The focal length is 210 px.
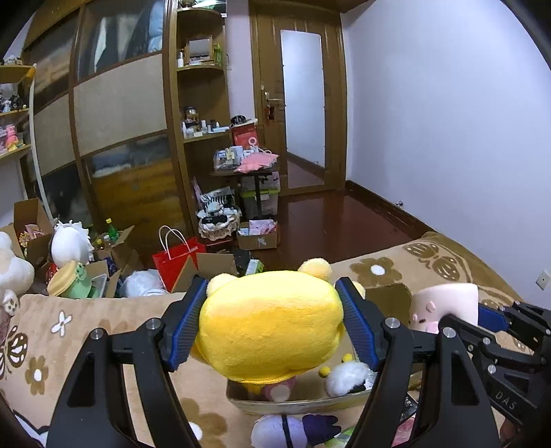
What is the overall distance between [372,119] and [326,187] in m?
0.864

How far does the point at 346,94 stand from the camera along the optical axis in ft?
5.727

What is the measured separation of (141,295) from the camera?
72.8 cm

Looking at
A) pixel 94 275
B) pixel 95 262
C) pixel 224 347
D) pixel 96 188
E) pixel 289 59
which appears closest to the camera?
pixel 224 347

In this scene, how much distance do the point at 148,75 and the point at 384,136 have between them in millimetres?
1802

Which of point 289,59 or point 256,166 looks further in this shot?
point 289,59

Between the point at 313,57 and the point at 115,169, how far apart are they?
1.931m

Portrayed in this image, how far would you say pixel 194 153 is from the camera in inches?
51.69

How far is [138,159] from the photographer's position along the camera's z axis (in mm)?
1111

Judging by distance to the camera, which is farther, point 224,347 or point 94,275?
point 94,275

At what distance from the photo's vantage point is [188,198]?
1218 mm

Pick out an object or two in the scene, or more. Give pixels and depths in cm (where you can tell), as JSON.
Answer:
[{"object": "purple-and-white plush", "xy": [292, 430]}, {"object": "yellow plush bear", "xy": [268, 324], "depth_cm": 8.6}]

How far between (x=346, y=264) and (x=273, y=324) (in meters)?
0.433

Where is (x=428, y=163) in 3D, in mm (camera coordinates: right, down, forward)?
(1103, -436, 1162)

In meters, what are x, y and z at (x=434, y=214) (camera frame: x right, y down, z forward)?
(1.156, -0.076, 1.194)

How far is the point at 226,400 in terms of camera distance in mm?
230

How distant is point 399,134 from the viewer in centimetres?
136.0

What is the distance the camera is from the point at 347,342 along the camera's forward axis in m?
0.303
